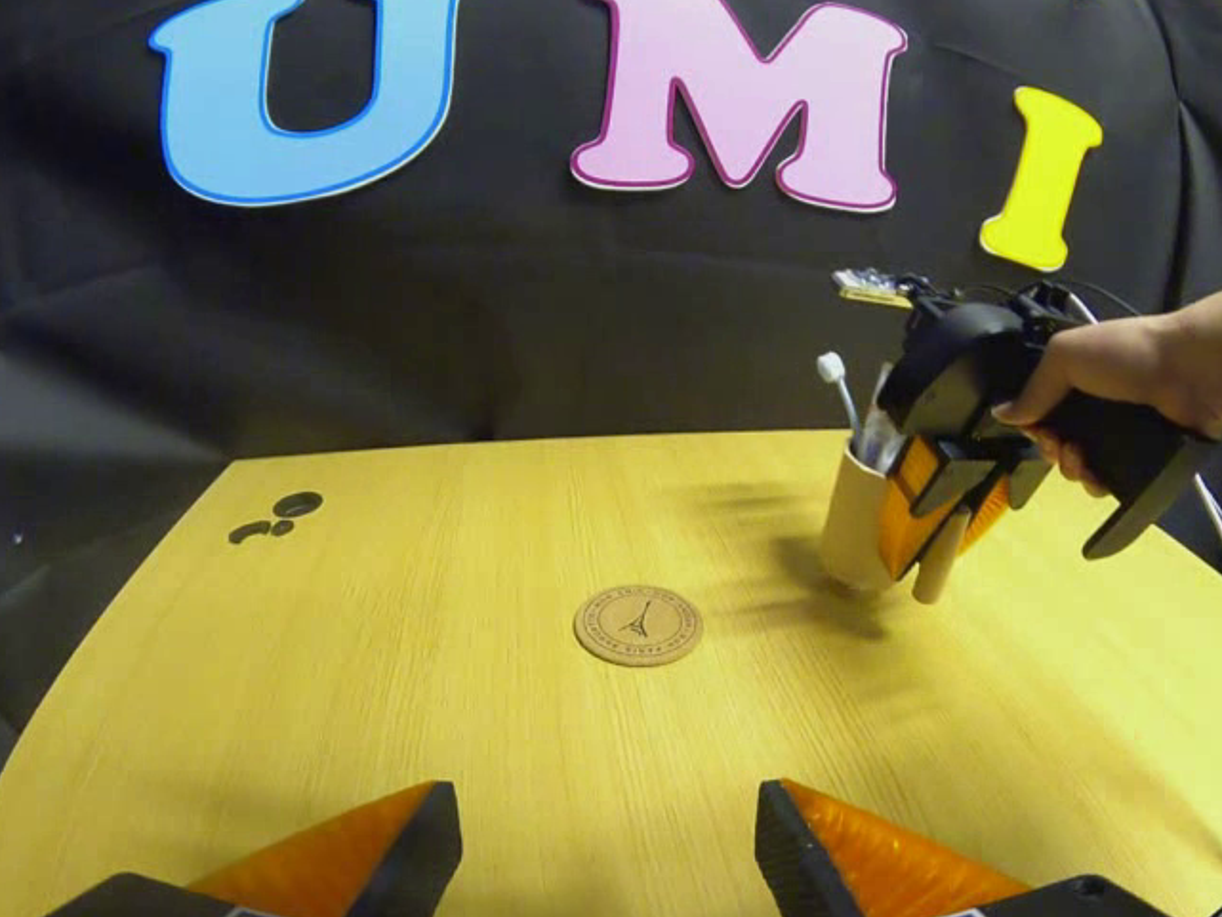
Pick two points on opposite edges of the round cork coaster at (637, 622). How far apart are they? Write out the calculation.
Real span ≈ 8.9 cm
Edges: (574, 626), (700, 626)
Span in the image = 700 - 574 = 126 px
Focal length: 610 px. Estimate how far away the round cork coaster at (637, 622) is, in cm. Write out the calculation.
Depth = focal length · real span / span in the image = 610 · 8.9 / 126 = 43.1 cm
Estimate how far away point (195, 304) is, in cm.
47.7
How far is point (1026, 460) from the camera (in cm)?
30.3
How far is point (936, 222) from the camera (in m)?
0.55
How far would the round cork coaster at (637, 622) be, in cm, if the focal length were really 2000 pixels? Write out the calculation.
Depth = focal length · real span / span in the image = 2000 · 8.9 / 126 = 141.3 cm
